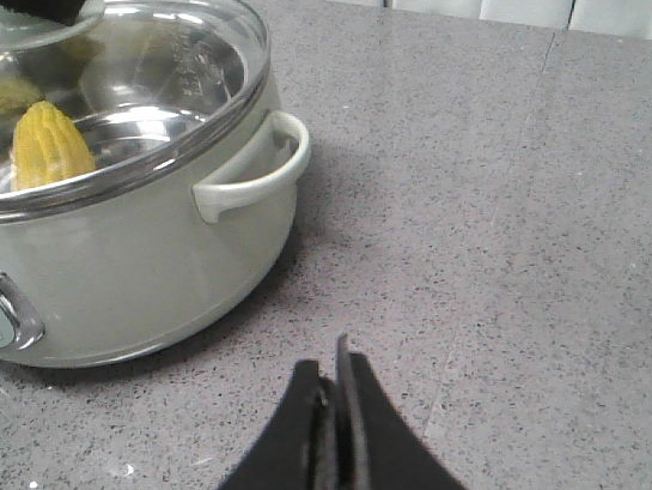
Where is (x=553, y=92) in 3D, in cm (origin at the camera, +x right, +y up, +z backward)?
(20.5, 13.7, -53.6)

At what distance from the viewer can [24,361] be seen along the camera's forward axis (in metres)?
0.325

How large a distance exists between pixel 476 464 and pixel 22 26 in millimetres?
317

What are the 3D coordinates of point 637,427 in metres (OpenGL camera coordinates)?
(0.163, -0.095, -0.314)

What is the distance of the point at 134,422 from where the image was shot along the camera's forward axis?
33.2 centimetres

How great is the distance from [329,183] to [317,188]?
1.1 centimetres

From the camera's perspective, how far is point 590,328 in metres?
0.358

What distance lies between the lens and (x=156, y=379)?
350 millimetres

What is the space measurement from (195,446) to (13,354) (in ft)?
0.357

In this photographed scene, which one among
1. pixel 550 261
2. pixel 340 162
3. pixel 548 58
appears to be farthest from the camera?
pixel 548 58

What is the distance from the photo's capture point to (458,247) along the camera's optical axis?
0.410 m

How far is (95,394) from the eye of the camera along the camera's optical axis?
345mm

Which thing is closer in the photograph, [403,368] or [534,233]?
[403,368]

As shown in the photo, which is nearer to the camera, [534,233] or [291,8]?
[534,233]

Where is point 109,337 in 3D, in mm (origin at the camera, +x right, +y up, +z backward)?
(-115, -49, -313)

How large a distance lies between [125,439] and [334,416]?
266 mm

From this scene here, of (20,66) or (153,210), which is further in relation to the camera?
(20,66)

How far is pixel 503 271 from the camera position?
1.291ft

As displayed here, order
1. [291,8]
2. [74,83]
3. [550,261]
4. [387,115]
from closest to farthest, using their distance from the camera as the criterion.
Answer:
[550,261] → [74,83] → [387,115] → [291,8]

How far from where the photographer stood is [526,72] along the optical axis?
56.3 centimetres

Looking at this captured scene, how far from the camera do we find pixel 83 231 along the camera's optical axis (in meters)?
0.266

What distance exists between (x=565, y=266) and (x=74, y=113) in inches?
14.39
